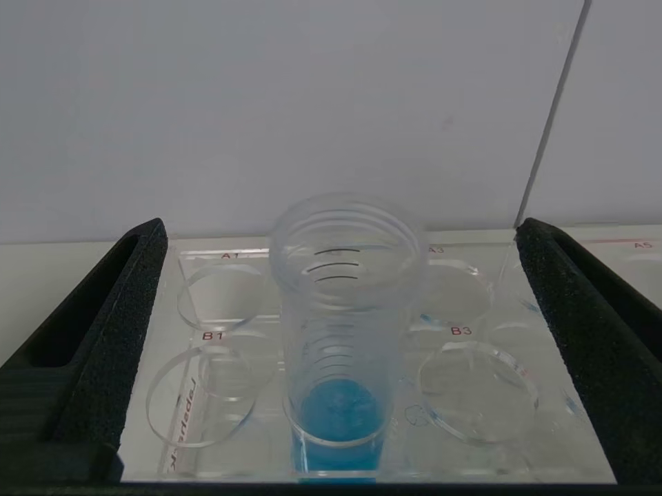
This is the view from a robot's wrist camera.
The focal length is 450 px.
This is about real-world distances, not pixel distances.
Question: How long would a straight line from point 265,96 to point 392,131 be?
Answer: Approx. 71 mm

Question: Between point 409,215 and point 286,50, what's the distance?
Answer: Approx. 123 mm

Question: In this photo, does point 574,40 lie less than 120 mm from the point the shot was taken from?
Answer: Nope

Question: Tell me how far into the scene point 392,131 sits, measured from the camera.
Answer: Approx. 246 mm

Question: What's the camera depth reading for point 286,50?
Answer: Approx. 214 mm

